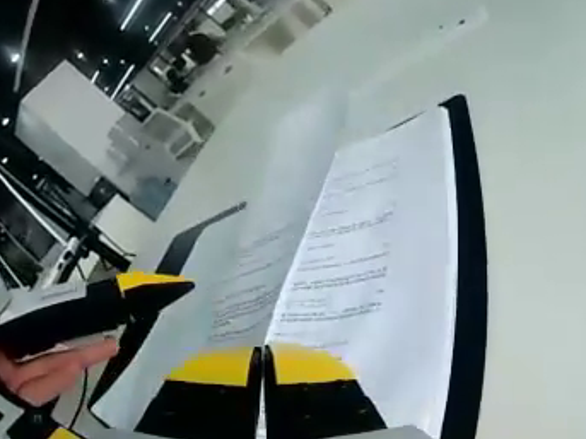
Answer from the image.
Operator: If I'm looking through this camera, how far away is point (x=373, y=89) in feet?
Robot: About 1.3 feet
Operator: From where this photo was taken, how far away is point (x=101, y=142) in feet?
Robot: About 13.0 feet
Operator: Compute the depth of point (x=241, y=5) in camera coordinates. (in feet)
Robot: About 15.0 feet
